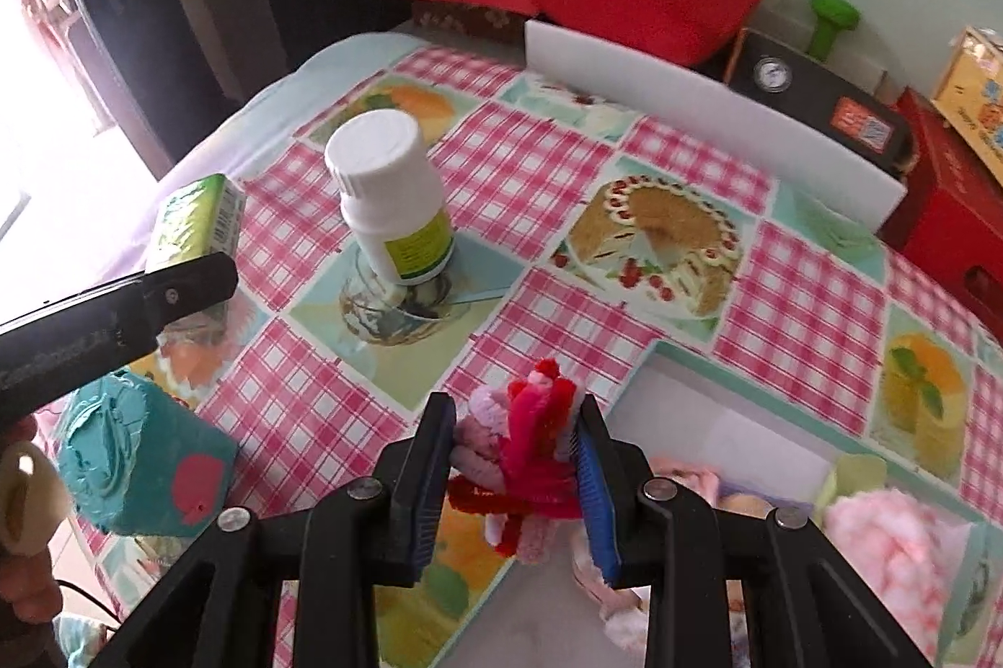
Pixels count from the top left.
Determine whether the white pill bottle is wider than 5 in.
no
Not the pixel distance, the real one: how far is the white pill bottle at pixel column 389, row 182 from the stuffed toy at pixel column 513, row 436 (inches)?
5.7 in
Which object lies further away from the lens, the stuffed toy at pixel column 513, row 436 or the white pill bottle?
the white pill bottle
